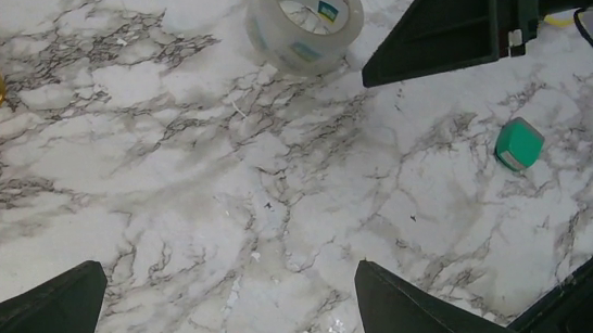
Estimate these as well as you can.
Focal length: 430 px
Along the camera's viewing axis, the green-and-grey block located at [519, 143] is 473 mm out.
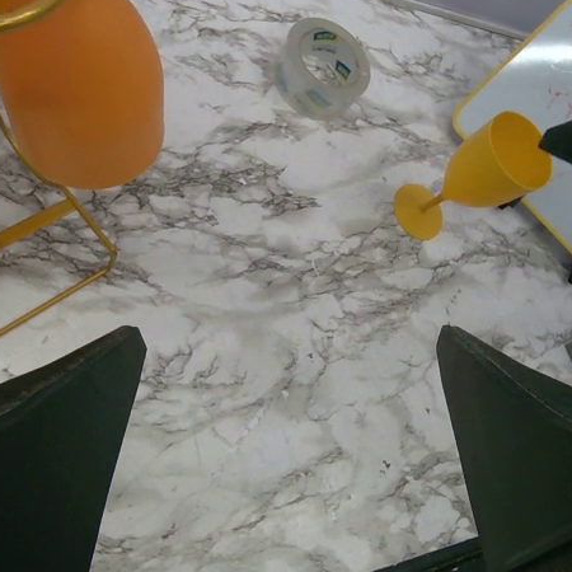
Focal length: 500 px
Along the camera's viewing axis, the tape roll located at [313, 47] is 600 mm out.
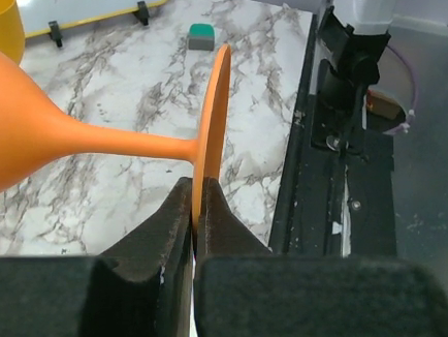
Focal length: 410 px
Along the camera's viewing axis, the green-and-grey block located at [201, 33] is 687 mm out.
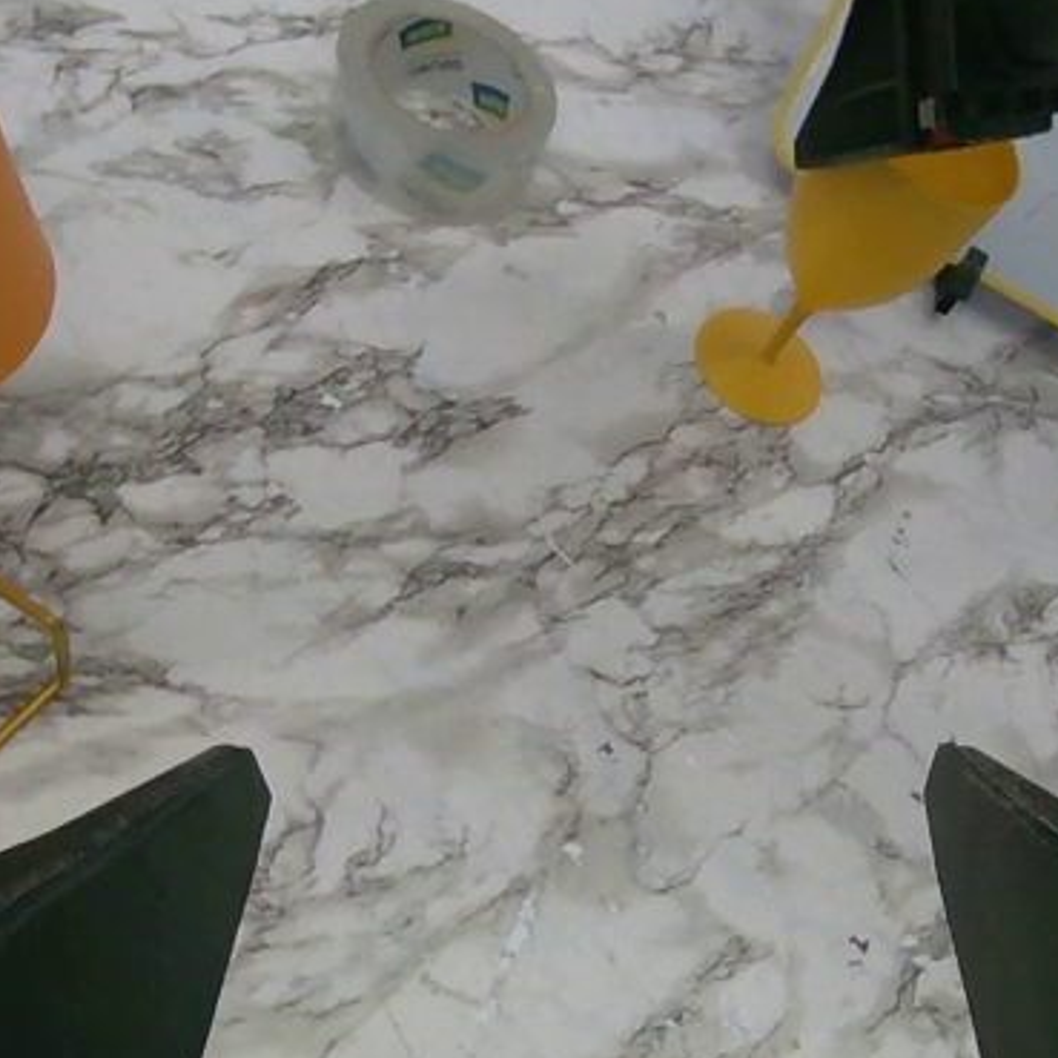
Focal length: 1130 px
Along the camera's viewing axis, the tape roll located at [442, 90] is 591 mm out.
